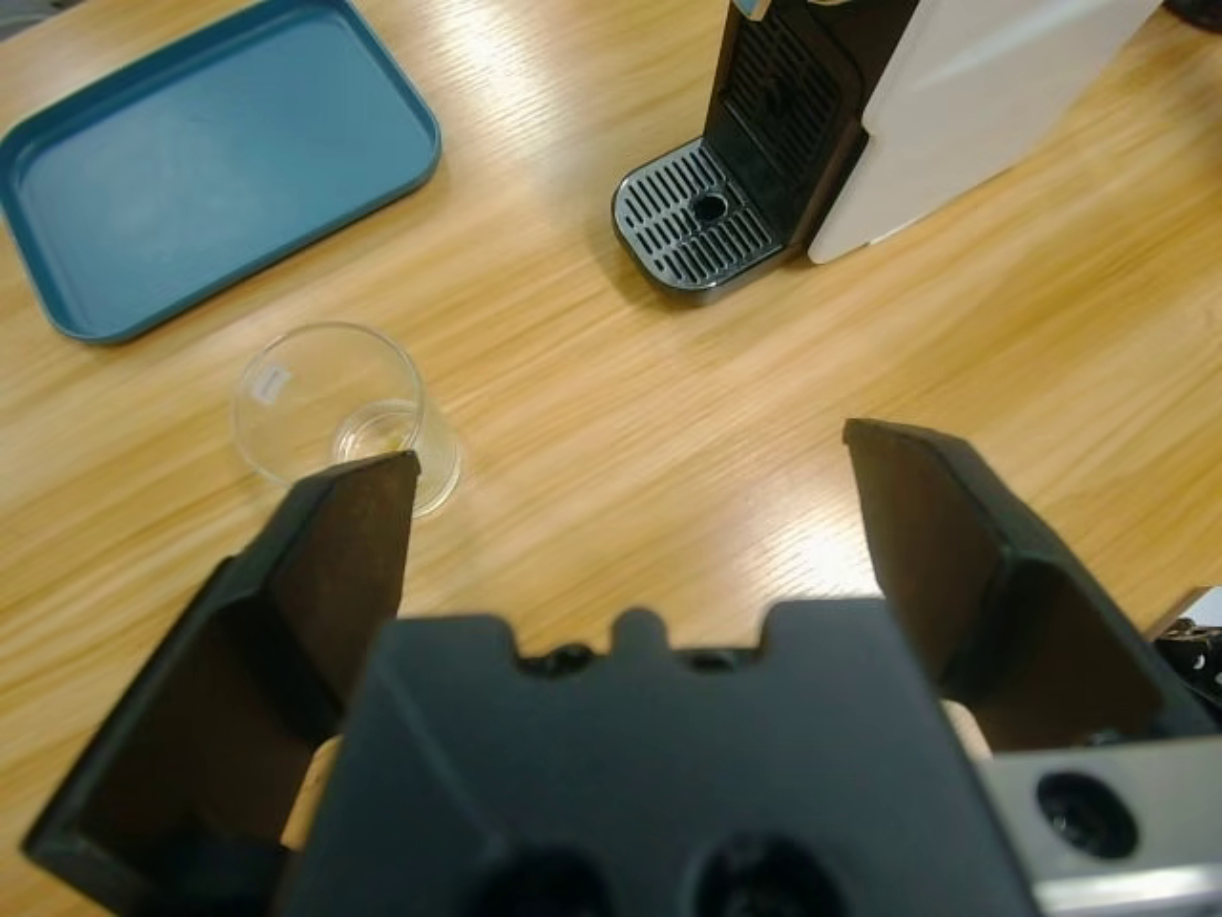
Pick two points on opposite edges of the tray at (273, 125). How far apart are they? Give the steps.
Real span ≈ 24.1 cm
Edges: (23, 257), (393, 62)
Apparent span = √((393 - 23)² + (257 - 62)²) = 418 px
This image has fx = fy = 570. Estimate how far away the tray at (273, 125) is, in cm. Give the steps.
Depth = focal length · real span / apparent span = 570 · 24.1 / 418 = 32.9 cm
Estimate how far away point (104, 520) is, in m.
0.287
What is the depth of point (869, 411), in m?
0.323
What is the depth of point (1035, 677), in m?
0.077
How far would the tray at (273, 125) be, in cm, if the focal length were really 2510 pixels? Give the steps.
Depth = focal length · real span / apparent span = 2510 · 24.1 / 418 = 144.7 cm
